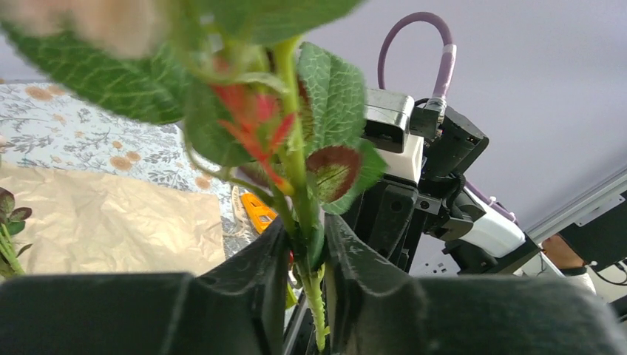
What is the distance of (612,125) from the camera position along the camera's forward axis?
0.68 meters

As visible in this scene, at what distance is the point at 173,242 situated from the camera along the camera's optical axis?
589mm

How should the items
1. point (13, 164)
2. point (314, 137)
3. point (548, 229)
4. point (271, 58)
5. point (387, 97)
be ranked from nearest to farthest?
1. point (271, 58)
2. point (314, 137)
3. point (387, 97)
4. point (13, 164)
5. point (548, 229)

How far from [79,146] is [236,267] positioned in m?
0.67

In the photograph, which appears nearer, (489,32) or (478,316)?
(478,316)

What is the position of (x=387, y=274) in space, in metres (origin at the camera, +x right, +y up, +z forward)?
(0.017, -0.023, 0.077)

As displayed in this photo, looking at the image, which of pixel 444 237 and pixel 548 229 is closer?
pixel 444 237

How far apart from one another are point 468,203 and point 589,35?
0.58 metres

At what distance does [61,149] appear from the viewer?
1.858 ft

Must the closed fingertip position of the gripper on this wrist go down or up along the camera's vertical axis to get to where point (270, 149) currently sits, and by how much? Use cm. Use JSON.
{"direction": "up", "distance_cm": 2.8}

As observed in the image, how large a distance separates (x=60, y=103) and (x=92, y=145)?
0.12 meters

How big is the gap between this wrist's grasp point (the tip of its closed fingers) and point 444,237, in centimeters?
23.7

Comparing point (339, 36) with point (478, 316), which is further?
point (339, 36)

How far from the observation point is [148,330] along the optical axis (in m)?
0.03

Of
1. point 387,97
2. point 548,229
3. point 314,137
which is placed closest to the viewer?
point 314,137

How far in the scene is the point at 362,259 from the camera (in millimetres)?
88

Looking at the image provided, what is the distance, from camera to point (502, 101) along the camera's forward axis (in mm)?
700

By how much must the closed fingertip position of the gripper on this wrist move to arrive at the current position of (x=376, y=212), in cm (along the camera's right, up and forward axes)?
(4.4, -0.2, 6.5)

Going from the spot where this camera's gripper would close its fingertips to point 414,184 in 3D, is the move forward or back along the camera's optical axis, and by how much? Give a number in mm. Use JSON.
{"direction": "forward", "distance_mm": 73}

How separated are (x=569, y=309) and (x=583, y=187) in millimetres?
927

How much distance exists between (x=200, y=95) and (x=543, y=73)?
802mm

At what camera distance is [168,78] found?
0.09 m

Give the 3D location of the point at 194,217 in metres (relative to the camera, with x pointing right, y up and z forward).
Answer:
(-0.255, -0.076, 0.672)

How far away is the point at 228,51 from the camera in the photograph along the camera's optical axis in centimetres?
8.0

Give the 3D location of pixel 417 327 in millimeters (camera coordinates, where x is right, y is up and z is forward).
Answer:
(10, -14, 30)

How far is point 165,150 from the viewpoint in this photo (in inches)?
29.80

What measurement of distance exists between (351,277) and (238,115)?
0.175ft
